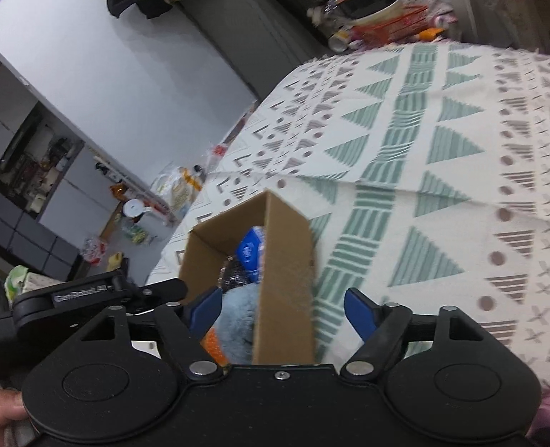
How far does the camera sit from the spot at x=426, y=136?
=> 30.5 centimeters
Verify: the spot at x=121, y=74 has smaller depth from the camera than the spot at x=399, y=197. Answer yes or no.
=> No
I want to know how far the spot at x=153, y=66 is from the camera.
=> 117.3 centimeters
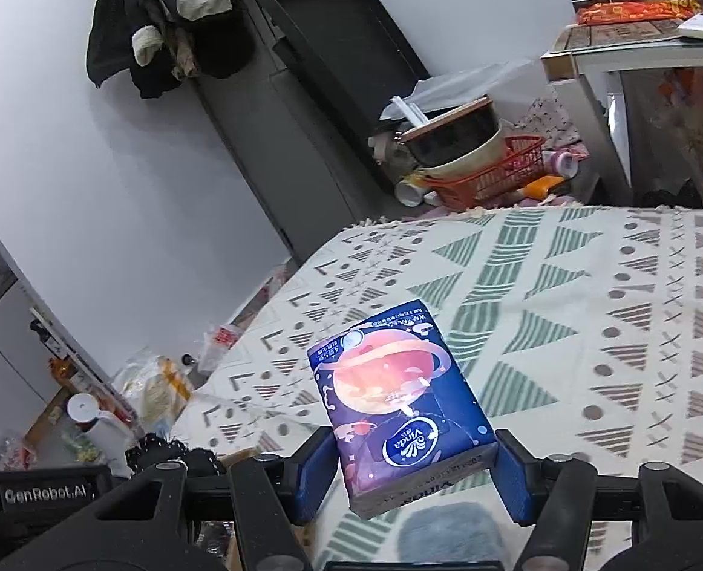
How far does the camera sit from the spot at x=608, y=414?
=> 31.9 centimeters
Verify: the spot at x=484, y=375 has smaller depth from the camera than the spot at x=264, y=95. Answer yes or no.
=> Yes
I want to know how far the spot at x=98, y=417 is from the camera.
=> 136.2 centimeters
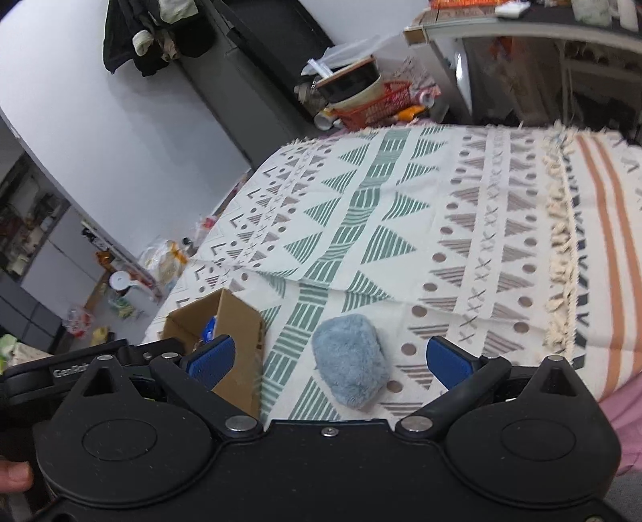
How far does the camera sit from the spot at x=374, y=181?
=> 53.2 centimeters
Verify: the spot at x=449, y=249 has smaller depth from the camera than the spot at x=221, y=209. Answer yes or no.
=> Yes
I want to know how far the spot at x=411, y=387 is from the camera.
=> 29.7 centimeters
